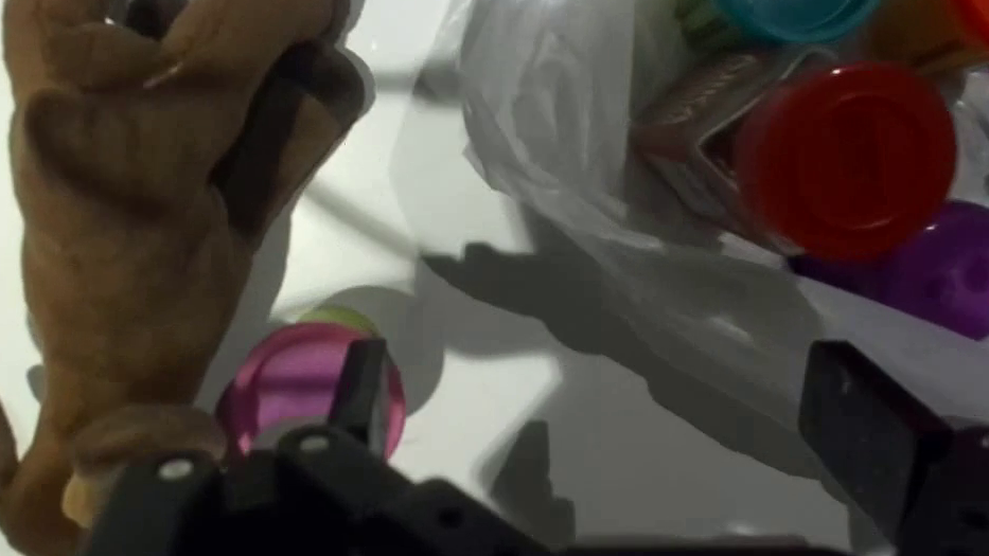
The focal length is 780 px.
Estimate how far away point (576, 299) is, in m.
0.286
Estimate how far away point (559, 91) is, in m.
0.232
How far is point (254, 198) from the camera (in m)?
0.247
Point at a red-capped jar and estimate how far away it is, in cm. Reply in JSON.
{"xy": [804, 142], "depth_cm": 17.2}
